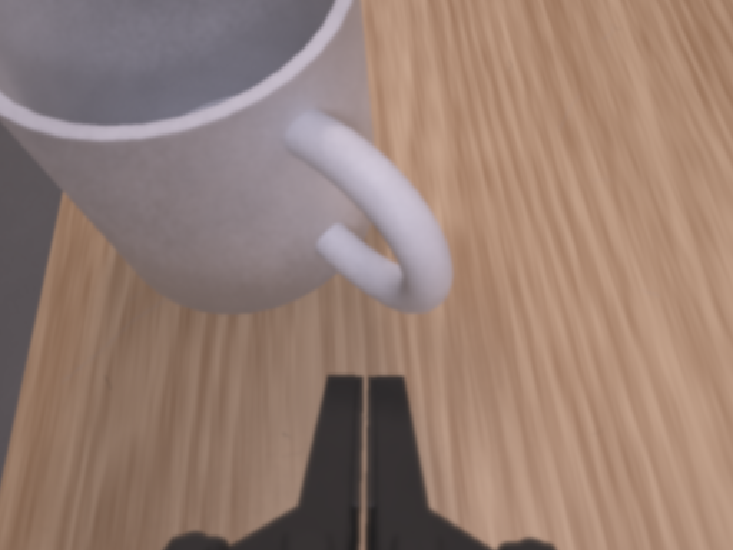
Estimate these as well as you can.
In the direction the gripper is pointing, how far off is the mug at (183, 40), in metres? Approx. 0.079 metres.
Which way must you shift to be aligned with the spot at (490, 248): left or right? Pretty sure it's right.
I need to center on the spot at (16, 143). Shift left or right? Left, as far as I can tell.
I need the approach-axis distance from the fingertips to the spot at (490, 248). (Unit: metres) About 0.055 metres, forward only.
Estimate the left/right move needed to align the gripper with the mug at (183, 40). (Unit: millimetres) 53 millimetres left, approximately.
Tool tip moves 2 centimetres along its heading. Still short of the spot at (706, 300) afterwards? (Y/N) Y
